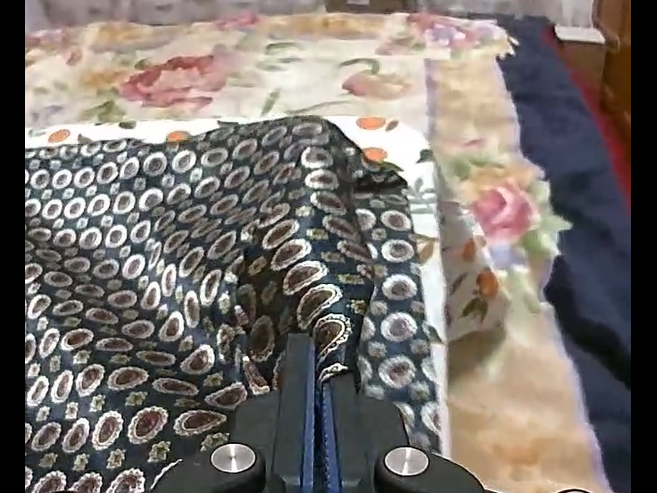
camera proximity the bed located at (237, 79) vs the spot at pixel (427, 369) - The spot at pixel (427, 369).
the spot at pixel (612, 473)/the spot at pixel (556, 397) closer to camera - The spot at pixel (612, 473).
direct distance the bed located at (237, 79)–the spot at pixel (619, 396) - 95.5 cm.
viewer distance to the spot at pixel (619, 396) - 49.1 cm.
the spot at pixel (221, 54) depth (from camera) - 124.1 cm.
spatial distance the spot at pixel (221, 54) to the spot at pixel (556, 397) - 107.2 cm.
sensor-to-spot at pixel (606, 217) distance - 69.6 cm.
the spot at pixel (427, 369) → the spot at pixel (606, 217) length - 58.9 cm.
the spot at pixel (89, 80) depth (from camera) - 119.9 cm.
